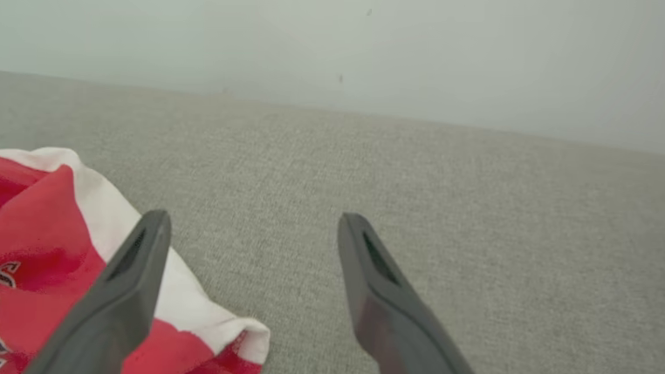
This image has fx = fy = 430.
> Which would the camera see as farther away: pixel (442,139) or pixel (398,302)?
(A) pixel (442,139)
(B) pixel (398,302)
A
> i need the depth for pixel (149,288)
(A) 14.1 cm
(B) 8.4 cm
B
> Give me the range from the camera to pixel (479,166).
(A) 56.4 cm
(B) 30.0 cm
B
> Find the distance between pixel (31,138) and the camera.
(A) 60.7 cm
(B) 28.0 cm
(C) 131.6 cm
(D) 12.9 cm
B
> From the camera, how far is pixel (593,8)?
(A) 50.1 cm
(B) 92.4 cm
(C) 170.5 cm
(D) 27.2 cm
A
